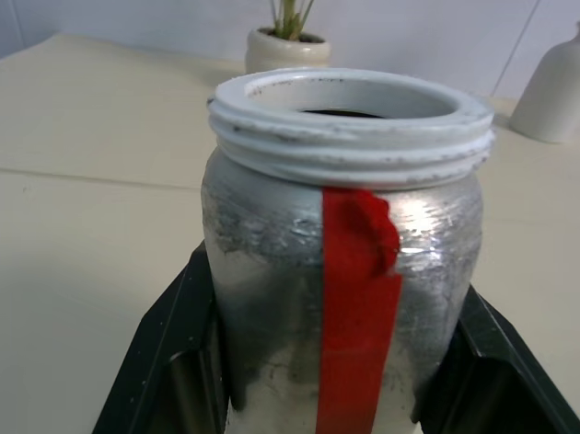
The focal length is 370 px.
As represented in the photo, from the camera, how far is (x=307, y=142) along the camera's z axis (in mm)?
51

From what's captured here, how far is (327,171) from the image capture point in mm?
52

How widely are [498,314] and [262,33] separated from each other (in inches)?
19.55

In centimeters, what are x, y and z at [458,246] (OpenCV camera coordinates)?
(2.6, 0.5, 5.6)

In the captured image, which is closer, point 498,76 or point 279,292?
point 279,292

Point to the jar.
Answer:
(347,274)

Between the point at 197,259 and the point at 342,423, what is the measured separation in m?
0.041

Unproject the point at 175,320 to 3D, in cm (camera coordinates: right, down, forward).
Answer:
(-2.0, 1.8, 6.2)

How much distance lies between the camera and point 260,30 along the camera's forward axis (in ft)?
1.588

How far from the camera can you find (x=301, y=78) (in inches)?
2.76

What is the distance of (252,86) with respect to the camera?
0.214 feet

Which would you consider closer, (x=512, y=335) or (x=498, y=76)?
(x=512, y=335)

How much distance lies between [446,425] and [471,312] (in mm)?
21

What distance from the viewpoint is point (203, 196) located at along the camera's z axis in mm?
62

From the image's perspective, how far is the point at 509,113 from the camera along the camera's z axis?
0.584m

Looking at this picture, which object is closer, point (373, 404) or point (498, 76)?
point (373, 404)

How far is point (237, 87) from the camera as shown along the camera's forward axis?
0.208 ft

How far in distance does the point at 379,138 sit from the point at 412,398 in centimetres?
4.6
